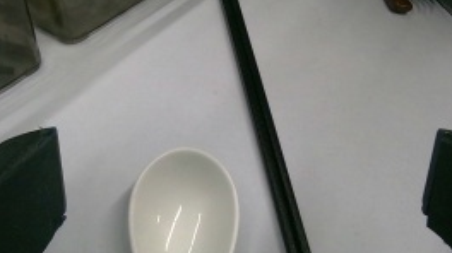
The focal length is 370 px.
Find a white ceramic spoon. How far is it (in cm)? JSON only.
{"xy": [184, 200], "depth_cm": 14.8}
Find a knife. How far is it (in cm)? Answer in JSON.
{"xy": [451, 0], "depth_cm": 31.2}
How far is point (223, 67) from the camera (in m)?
0.228
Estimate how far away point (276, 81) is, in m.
0.225
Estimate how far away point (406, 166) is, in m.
0.191
